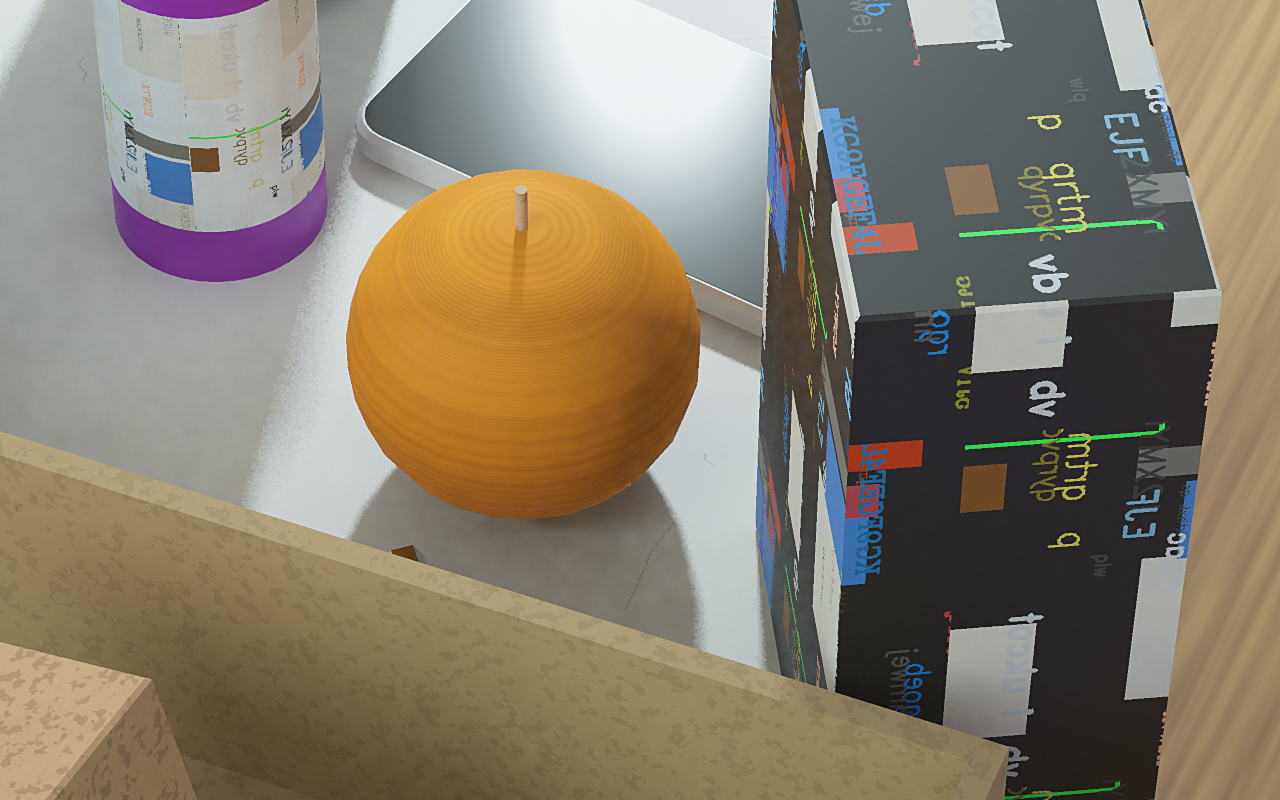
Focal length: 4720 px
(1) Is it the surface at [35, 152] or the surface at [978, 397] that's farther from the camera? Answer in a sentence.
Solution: Between the surface at [35, 152] and the surface at [978, 397], the more distant from the lens is the surface at [35, 152].
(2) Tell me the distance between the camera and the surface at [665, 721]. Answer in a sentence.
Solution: Looking through the camera, the surface at [665, 721] is about 0.847 metres away.
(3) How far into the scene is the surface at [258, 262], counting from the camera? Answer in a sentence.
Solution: The camera depth at the surface at [258, 262] is 1.006 metres.
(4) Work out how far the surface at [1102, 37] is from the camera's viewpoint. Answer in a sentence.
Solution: The depth of the surface at [1102, 37] is 0.821 metres.
